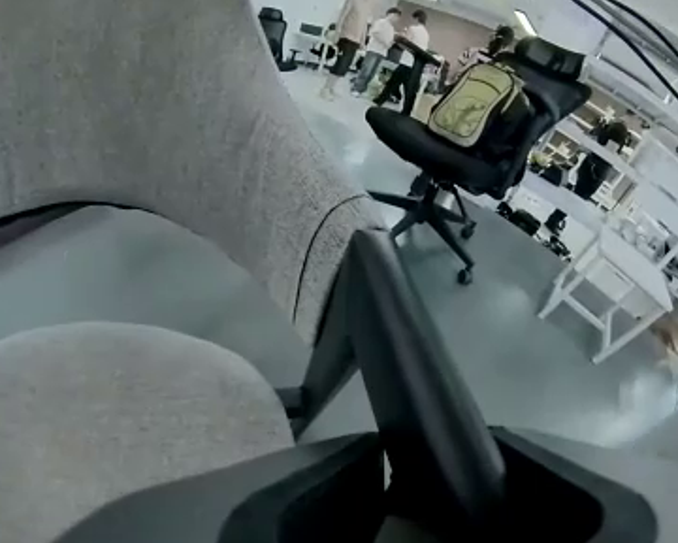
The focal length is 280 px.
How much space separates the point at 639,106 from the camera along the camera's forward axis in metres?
0.948

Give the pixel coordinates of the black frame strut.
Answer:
(419, 387)

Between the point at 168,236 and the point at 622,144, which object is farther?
the point at 622,144

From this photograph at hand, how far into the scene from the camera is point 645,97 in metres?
0.773

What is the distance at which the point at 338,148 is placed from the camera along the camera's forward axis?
2074 millimetres

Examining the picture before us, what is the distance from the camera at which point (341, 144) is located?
2173mm

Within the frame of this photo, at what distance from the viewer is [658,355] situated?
94.9cm

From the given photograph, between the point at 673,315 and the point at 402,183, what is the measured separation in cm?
220.7

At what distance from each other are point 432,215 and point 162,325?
1.006m

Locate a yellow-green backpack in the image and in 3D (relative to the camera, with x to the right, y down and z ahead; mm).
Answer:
(477, 106), at (461, -612, 868)

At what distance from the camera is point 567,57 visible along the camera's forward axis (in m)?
0.823

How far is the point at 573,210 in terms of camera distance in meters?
1.313

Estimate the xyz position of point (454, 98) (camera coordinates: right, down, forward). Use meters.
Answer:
(0.397, -0.665, 0.927)

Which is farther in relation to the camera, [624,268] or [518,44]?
[518,44]

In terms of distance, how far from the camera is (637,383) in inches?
31.41

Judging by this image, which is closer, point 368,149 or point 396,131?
point 396,131

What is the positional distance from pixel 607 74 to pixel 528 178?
800 mm

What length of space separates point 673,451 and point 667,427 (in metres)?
0.128

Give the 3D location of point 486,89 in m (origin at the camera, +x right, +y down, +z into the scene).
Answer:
(0.493, -0.684, 0.848)
